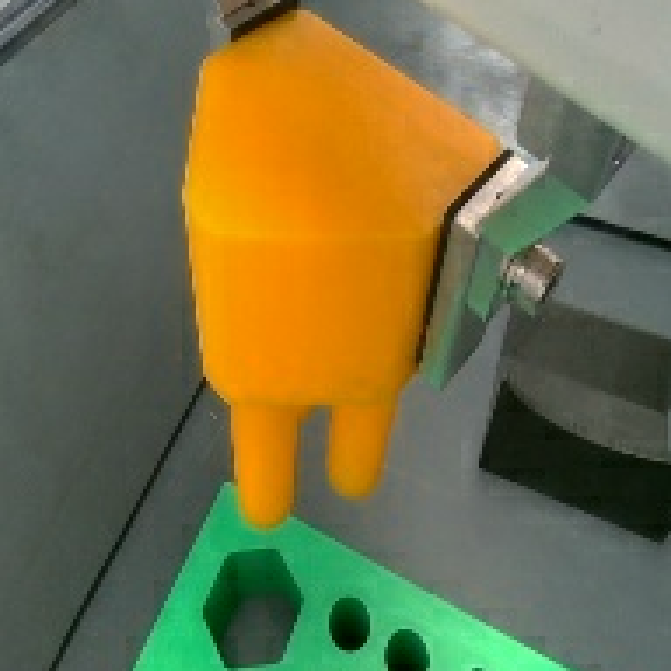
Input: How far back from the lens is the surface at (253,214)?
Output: 11.0 centimeters
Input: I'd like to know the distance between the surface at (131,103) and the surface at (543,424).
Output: 33.8 centimeters
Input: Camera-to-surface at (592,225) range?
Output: 51.3 centimeters
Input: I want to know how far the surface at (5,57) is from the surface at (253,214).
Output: 33.3 centimeters
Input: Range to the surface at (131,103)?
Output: 41.1 centimeters
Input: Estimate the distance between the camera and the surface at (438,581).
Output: 34.4 centimeters
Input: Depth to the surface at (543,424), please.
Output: 33.6 centimeters
